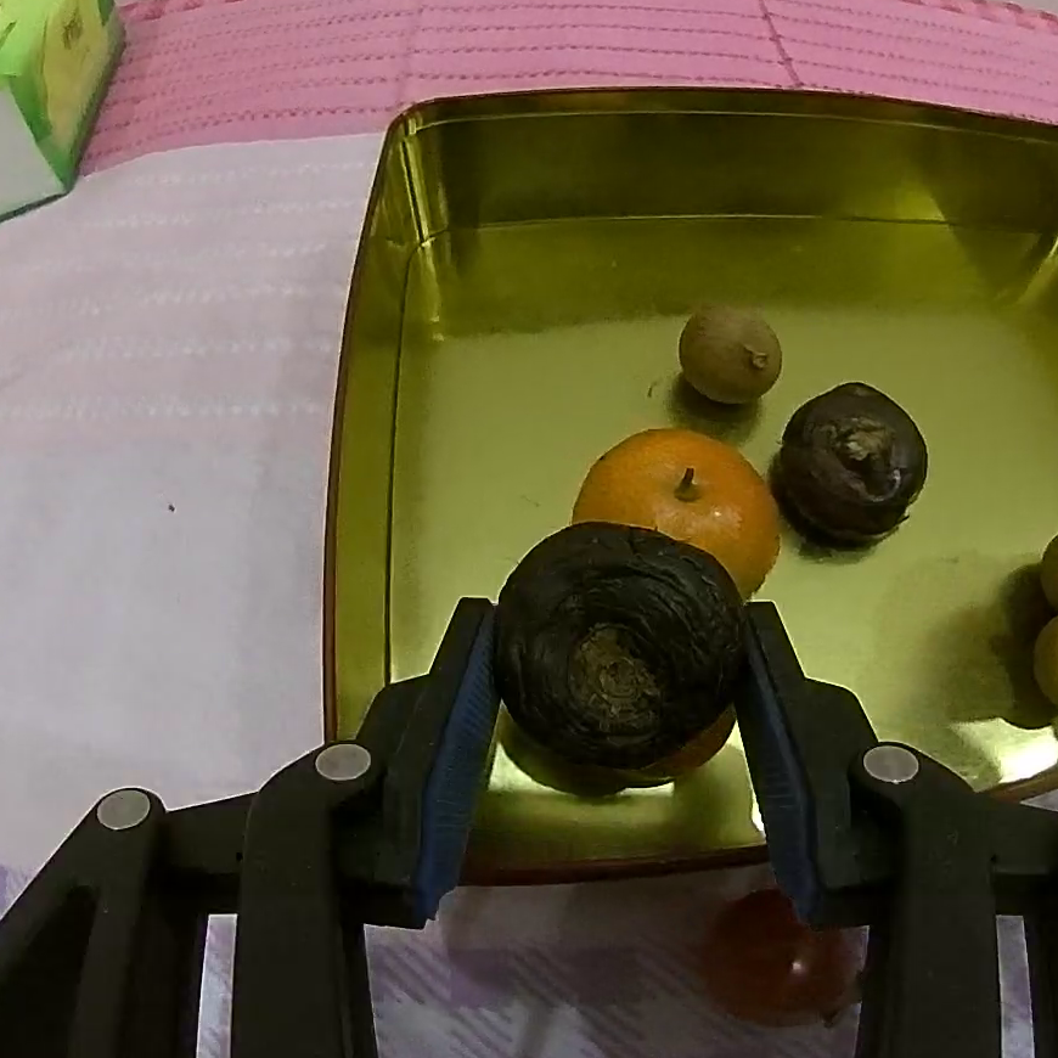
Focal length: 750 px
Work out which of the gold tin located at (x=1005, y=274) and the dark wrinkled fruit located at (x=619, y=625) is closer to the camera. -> dark wrinkled fruit
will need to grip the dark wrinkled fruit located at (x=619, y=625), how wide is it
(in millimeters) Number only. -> 36
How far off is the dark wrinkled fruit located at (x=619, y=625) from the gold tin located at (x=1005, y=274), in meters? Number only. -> 0.195
